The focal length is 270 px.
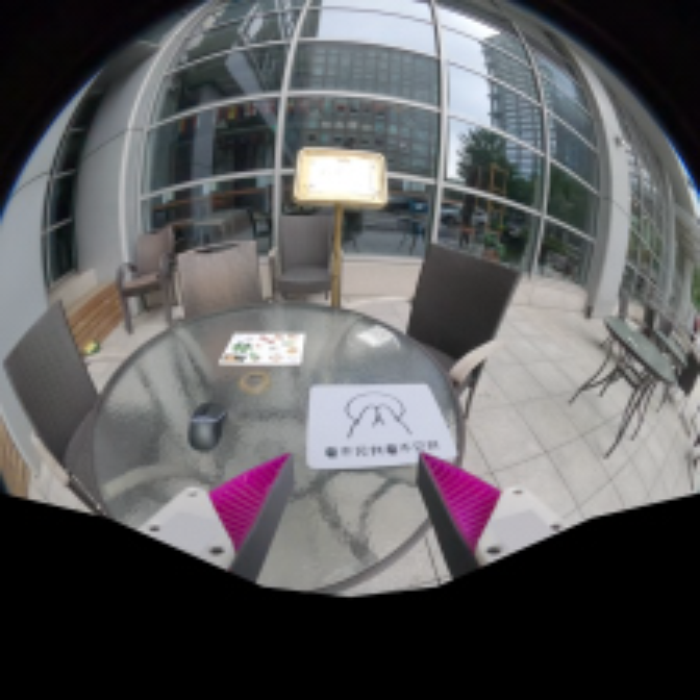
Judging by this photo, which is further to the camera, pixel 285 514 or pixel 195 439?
pixel 195 439

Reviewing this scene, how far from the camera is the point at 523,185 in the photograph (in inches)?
100.68

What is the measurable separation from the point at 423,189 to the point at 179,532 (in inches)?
132.60

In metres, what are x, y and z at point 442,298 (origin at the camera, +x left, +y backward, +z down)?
(-0.460, -1.308, -0.255)

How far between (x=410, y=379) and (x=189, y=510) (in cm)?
59.1

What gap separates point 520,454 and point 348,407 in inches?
53.05

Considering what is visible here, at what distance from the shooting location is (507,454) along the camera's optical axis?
1.30 meters

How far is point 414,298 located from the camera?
1413mm

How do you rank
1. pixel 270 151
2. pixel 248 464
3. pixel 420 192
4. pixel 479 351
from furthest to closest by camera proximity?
pixel 420 192 → pixel 270 151 → pixel 479 351 → pixel 248 464

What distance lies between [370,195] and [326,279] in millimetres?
1254

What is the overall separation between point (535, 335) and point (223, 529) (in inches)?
131.58

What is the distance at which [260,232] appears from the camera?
9.104 ft

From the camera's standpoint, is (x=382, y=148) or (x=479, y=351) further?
(x=382, y=148)

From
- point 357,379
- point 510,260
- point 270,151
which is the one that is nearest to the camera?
point 357,379

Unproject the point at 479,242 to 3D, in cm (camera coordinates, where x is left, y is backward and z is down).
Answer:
(-164.9, -302.8, -136.6)

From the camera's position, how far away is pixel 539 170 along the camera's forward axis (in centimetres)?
239.2

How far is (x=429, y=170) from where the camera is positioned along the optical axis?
2.49m

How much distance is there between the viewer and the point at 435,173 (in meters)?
2.49

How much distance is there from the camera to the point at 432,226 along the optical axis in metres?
2.83

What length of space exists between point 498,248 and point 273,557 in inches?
151.57

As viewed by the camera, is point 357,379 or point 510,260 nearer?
point 357,379

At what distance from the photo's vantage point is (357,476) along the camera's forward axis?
0.41 meters

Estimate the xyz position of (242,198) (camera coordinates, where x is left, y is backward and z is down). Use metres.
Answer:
(1.205, -2.531, -1.675)
